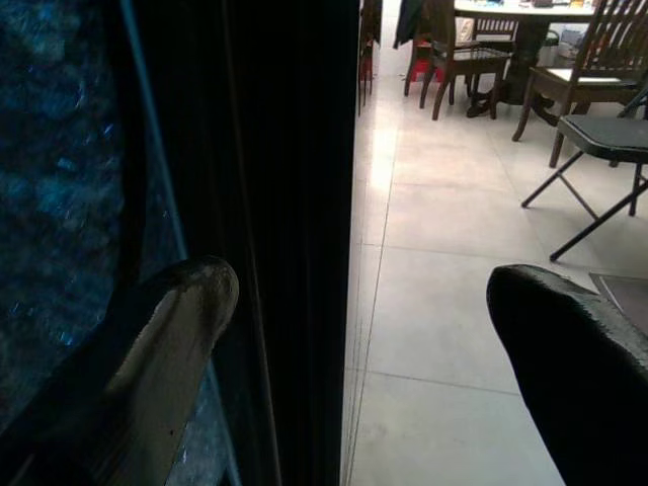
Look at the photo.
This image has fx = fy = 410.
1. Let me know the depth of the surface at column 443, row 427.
34.0 inches
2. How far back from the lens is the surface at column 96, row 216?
6.0 inches
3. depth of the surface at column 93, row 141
5.6 inches
